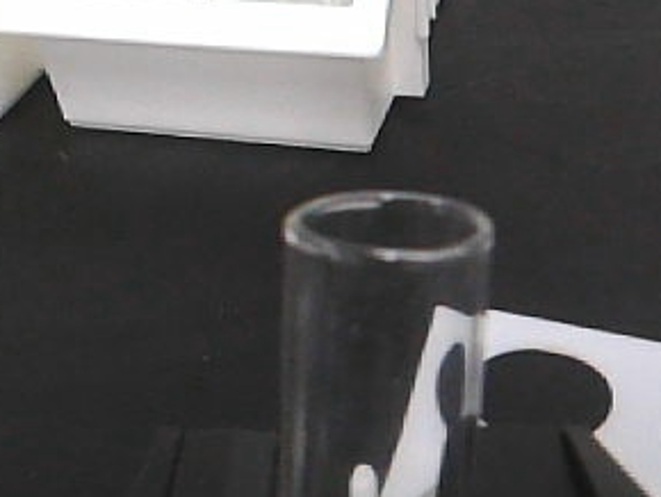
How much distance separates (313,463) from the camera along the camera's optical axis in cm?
10.0

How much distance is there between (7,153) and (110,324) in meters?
0.123

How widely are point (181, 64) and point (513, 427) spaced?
1.083 feet

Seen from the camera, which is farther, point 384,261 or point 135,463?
point 135,463

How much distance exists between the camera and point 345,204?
0.109m

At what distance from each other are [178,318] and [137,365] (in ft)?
0.076

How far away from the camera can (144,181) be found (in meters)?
0.424

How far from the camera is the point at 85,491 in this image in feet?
0.991

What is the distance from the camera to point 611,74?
462 millimetres

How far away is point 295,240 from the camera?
102 millimetres

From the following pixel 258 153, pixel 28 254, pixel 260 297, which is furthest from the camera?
pixel 258 153

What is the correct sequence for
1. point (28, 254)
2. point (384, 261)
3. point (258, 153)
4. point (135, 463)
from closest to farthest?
1. point (384, 261)
2. point (135, 463)
3. point (28, 254)
4. point (258, 153)

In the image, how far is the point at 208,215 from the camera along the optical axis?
1.321 ft

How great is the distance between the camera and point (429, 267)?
0.323 ft

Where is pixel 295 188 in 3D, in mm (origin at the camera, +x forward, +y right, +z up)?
(412, -13, 22)

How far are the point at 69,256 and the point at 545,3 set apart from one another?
26.1cm

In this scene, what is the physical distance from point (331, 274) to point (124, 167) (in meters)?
0.344

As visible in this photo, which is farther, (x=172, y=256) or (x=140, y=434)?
(x=172, y=256)

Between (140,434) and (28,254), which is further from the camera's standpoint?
(28,254)

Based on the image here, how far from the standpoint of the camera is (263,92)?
42.0cm

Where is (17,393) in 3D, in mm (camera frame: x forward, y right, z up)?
(335, -91, -42)

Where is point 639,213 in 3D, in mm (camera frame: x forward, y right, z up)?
(383, 105, 12)
